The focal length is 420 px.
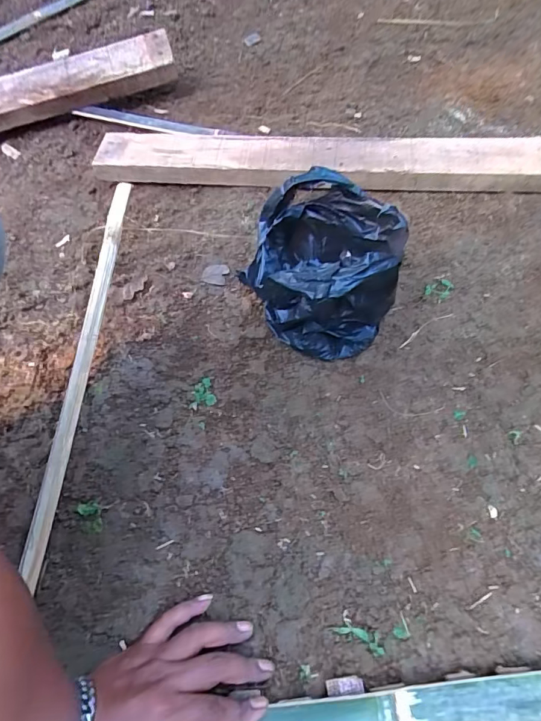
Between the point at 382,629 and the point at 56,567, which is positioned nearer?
the point at 382,629

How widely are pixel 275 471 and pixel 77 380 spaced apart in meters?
0.237

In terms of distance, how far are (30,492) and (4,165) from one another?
0.625m

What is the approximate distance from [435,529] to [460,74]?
2.784 feet

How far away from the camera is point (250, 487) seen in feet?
1.443

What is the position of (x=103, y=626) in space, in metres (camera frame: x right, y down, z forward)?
(-0.156, 0.248, 0.388)

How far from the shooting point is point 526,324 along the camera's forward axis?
0.519 metres

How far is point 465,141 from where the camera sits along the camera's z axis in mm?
641

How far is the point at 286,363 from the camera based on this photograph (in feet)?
1.695

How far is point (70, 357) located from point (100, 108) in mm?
522

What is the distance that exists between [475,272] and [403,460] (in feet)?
0.947

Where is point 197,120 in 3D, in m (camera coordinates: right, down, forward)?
(-0.138, -0.456, 0.789)

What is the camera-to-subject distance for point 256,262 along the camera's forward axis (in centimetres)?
50.4

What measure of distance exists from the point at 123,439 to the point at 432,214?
0.535 metres

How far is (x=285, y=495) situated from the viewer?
0.433 m

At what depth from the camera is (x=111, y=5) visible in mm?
968

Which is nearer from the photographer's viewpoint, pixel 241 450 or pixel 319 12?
pixel 241 450

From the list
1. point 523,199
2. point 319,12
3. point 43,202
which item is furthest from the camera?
point 319,12

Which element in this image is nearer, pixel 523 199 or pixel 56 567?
pixel 56 567

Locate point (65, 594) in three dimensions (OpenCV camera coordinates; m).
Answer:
(-0.199, 0.228, 0.404)

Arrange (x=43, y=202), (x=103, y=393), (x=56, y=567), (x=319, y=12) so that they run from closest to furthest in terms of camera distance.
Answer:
(x=56, y=567), (x=103, y=393), (x=43, y=202), (x=319, y=12)

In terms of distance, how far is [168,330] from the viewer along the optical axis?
0.545 m

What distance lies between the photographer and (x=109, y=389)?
505 millimetres
